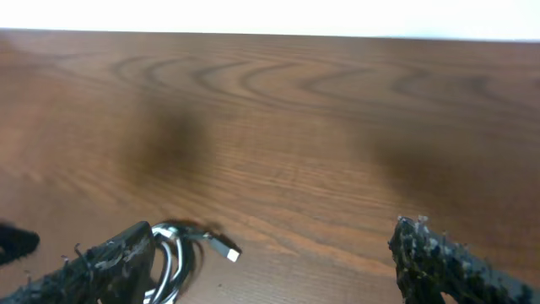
The photo places the spot at <304, 87> at a depth of 42.8 cm.
Seen from the camera, the spot at <263, 55> lies at a depth of 47.6 cm.
The camera sees the spot at <358, 95> at a depth of 40.0 cm.
The spot at <16, 80> has a depth from the camera of 62.3 cm.
